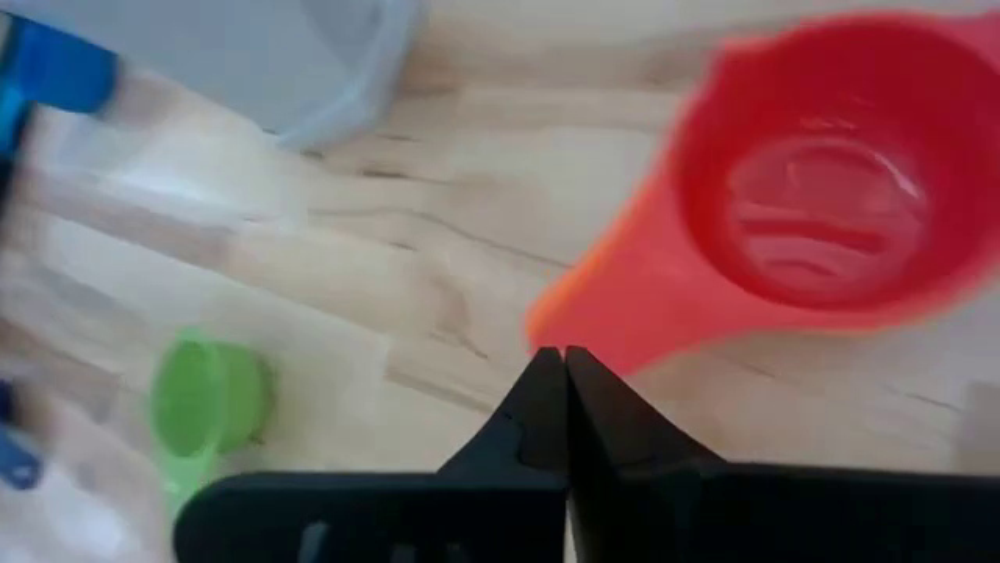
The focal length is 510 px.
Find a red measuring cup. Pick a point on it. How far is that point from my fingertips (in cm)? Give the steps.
Where the fingertips would meet: at (556, 371), depth ≈ 10.9 cm
Red measuring cup: at (810, 218), depth ≈ 16.5 cm
Forward = object depth - fingertip depth = 16.5 - 10.9 = 5.6 cm
Right of the fingertips ≈ 8.9 cm
Down from the fingertips ≈ -4.1 cm
Straight-line distance = √(forward² + right² + down²) = √(5.6² + 8.9² + (-4.1)²) = 11.3 cm
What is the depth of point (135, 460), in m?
0.336
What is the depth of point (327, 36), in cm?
24.1
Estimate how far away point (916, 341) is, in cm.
15.9
